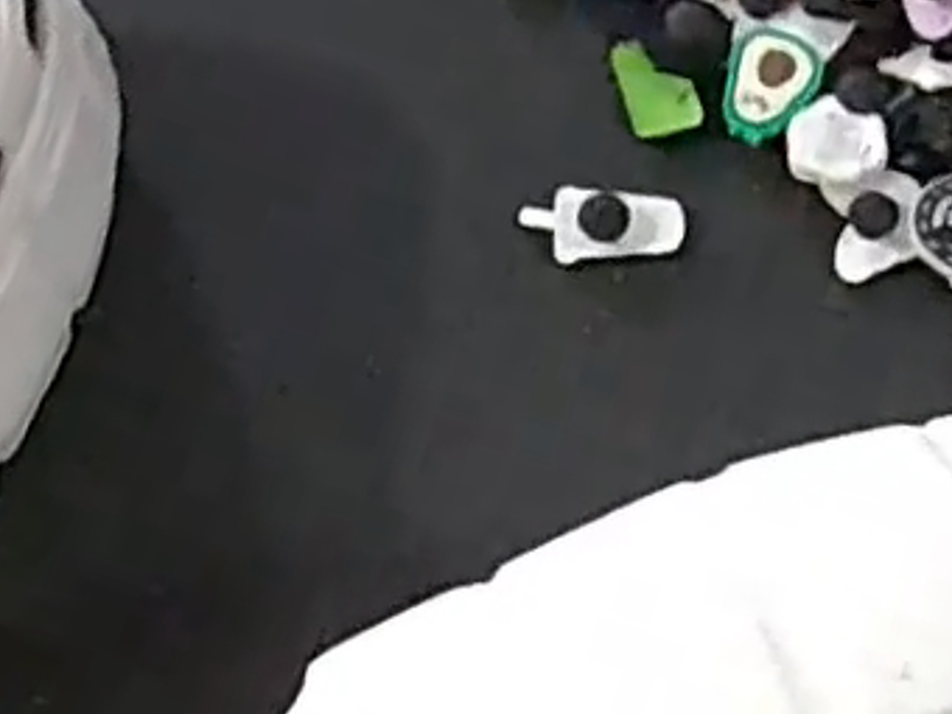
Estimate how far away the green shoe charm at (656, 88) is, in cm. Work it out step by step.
Endpoints: (632, 41), (667, 142)
Actual size ≈ 2.5 cm
Size in pixels = √((667 - 632)² + (142 - 41)²) = 107 px
Focal length ≈ 1640 px
Distance from the camera = focal length × actual size / size in pixels = 1640 × 2.5 / 107 = 38.3 cm
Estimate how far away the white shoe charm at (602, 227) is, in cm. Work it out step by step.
Endpoints: (520, 227), (686, 212)
Actual size ≈ 3.8 cm
Size in pixels = √((686 - 520)² + (227 - 212)²) = 167 px
Distance from the camera = focal length × actual size / size in pixels = 1640 × 3.8 / 167 = 37.3 cm
